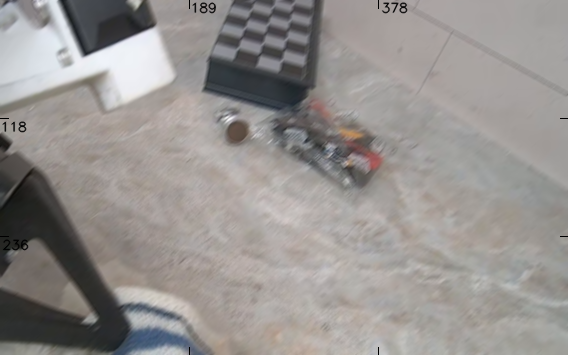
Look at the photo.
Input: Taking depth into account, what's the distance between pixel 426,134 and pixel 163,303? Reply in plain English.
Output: The estimated distance from pixel 163,303 to pixel 426,134 is 0.46 metres.
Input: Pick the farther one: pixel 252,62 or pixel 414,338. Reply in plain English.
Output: Comparing pixel 414,338 and pixel 252,62, the more distant object is pixel 252,62.
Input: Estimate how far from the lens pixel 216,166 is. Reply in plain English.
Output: The camera sees pixel 216,166 at a depth of 0.44 metres.
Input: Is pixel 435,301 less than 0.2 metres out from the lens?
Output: no
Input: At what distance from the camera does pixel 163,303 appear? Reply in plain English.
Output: In this image, the depth of pixel 163,303 is roughly 0.20 metres.
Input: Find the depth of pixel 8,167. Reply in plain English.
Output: The depth of pixel 8,167 is 0.13 metres.
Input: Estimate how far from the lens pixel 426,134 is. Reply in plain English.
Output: From the lens, pixel 426,134 is about 0.59 metres away.
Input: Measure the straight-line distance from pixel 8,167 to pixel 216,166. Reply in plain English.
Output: A string stretched from pixel 8,167 to pixel 216,166 would measure 0.31 metres.
